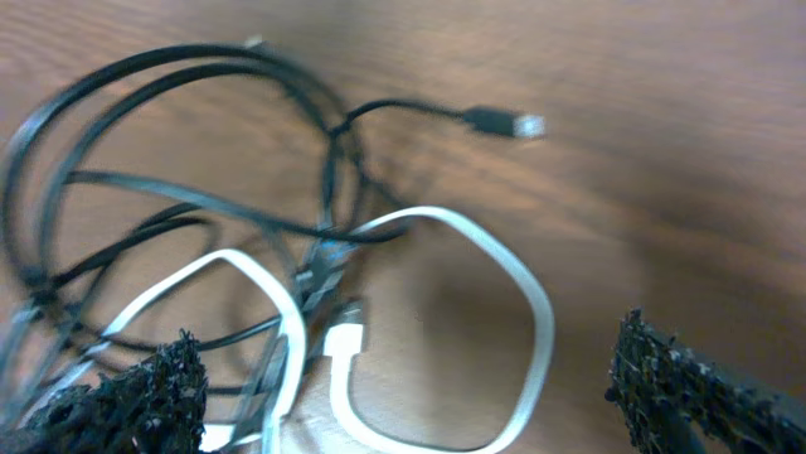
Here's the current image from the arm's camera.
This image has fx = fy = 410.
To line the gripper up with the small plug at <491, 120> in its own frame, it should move 5.2 centimetres right and 2.8 centimetres up.
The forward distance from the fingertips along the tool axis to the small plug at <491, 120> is 16.8 centimetres.
